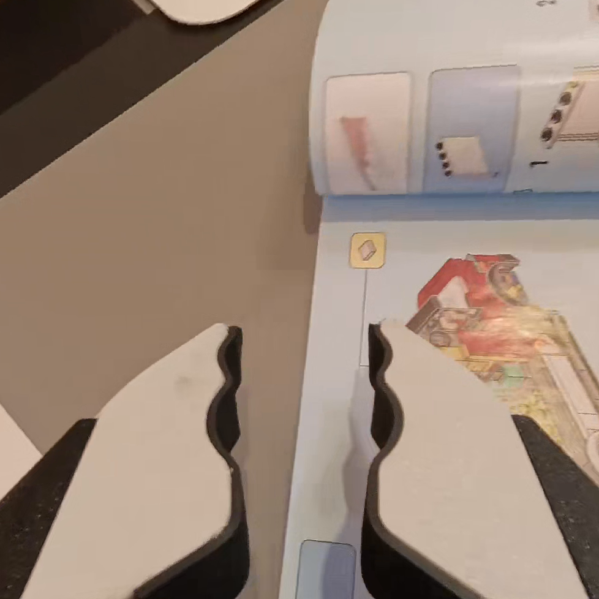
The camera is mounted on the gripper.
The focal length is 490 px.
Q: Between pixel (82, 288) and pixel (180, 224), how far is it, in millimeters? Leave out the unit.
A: 48
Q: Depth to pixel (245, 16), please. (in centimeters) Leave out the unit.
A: 26.1
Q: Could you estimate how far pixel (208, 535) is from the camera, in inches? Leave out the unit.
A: 2.6
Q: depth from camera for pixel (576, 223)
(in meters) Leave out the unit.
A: 0.173
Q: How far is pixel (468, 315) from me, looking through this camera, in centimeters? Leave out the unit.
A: 16.7
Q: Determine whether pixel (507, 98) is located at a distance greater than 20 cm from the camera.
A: no
